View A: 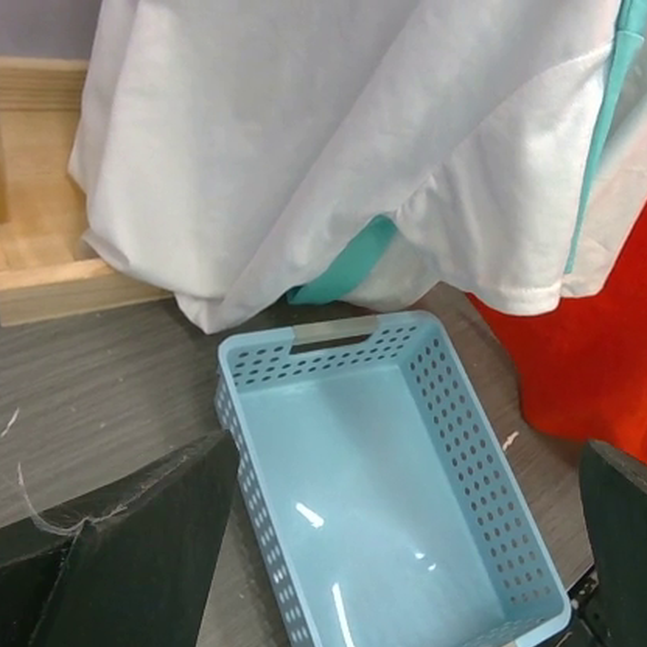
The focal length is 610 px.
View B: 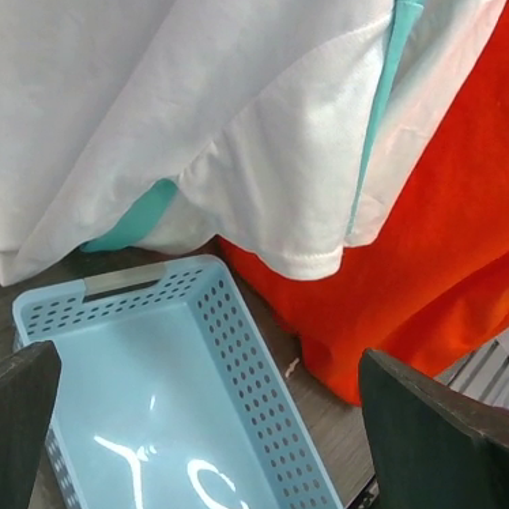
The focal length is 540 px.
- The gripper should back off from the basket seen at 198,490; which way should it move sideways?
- right
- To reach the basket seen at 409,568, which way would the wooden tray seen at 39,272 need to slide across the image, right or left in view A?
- right
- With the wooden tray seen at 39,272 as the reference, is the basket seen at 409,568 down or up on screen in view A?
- down
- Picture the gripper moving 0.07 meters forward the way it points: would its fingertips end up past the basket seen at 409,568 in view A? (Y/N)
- N
